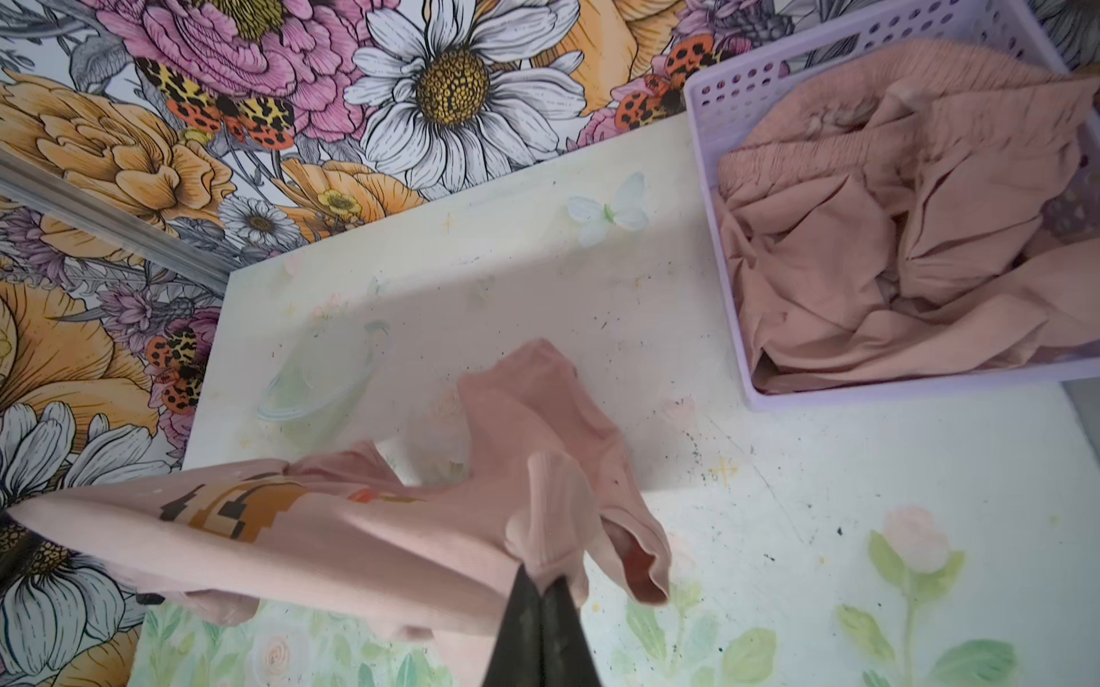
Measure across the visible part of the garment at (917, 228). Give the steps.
True size ≈ 26.4 cm
Edge pixels: (896, 46), (934, 374)
Size in pixels = sqrt((934 - 896)^2 + (374 - 46)^2) = 330 px
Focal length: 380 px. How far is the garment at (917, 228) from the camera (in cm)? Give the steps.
Depth = focal length * true size / size in pixels = 380 * 26.4 / 330 = 30.4 cm
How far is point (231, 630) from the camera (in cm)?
52.5
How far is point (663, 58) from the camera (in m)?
0.45
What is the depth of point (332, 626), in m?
0.47
